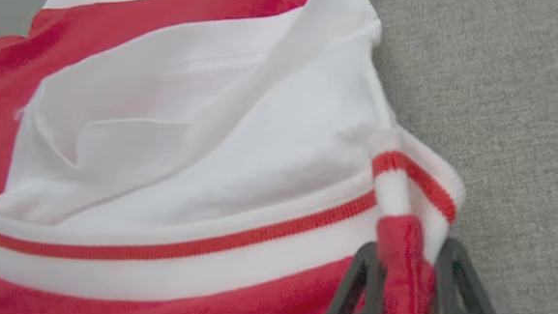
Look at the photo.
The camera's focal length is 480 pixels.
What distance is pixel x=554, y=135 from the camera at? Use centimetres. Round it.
12
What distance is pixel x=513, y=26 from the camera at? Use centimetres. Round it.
16
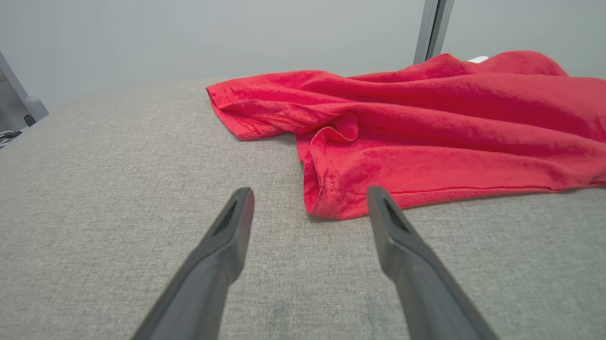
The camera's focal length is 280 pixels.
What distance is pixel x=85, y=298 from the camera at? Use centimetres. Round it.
16
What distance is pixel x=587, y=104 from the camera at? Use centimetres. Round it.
21
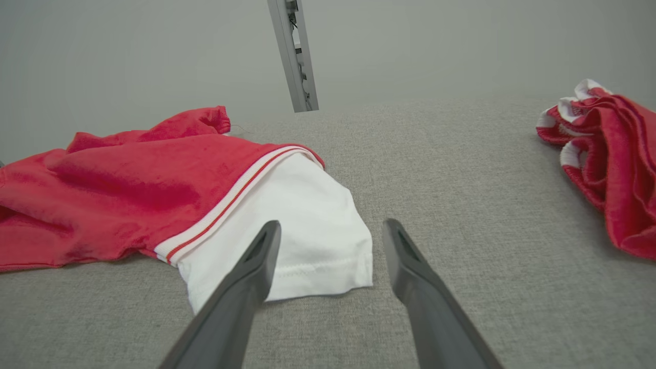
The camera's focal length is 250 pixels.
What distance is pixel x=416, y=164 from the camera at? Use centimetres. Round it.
22
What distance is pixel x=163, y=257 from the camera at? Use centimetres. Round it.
17
